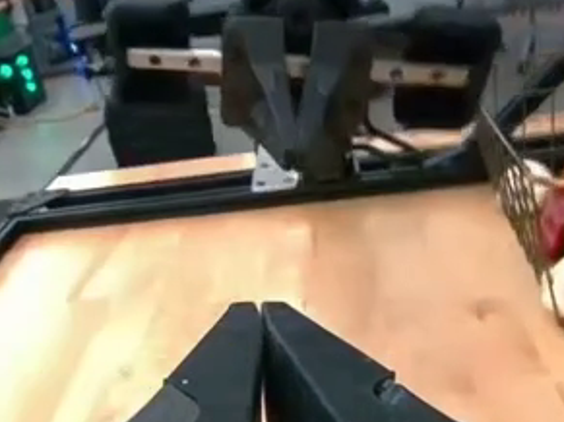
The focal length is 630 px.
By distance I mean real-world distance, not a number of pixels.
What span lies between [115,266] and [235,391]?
576 millimetres

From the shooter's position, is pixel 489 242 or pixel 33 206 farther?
pixel 33 206

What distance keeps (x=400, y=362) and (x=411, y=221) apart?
209mm

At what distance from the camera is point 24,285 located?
608mm

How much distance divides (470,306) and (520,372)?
0.078m

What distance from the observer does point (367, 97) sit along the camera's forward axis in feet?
1.065

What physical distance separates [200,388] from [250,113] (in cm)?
24.8

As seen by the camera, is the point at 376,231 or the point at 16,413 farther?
the point at 376,231

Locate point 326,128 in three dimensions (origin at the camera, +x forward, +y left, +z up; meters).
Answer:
(0.292, -0.019, 0.037)

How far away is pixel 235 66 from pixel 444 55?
10.3cm

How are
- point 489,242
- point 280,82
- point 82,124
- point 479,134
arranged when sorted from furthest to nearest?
point 82,124
point 479,134
point 489,242
point 280,82

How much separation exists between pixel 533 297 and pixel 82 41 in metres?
1.069

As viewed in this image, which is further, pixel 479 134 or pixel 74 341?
pixel 479 134

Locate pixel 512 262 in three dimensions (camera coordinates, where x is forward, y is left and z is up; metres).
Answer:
(0.539, -0.186, -0.043)

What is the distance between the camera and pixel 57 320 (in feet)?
1.780

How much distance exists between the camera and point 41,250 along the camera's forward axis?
2.229ft

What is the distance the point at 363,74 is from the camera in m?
0.313

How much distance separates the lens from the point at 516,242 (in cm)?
56.7

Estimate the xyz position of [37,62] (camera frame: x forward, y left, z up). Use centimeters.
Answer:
(548.7, 221.3, 134.4)

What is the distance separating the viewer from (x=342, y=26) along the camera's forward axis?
0.302 meters

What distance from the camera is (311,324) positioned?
0.097m

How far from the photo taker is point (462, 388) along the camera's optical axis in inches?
16.22

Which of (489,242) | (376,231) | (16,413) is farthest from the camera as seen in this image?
(376,231)
